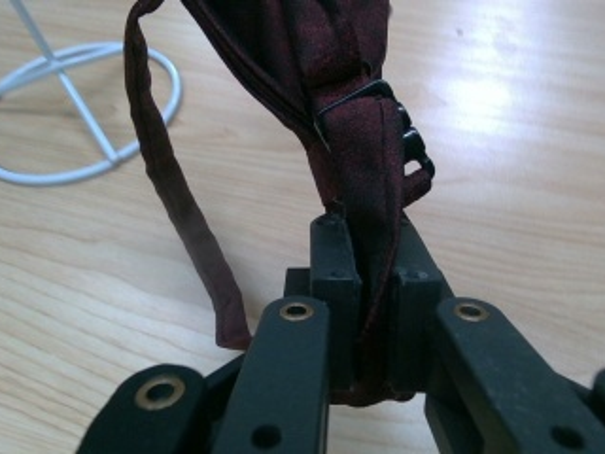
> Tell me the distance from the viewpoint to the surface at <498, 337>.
2.5 inches, roughly.
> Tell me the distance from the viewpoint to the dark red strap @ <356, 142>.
3.4 inches, roughly.
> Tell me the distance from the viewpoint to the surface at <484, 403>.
2.1 inches, roughly.
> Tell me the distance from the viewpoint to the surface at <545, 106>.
10.1 inches, roughly.
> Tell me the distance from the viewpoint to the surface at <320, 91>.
3.6 inches, roughly.
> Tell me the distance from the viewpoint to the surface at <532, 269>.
7.7 inches, roughly.
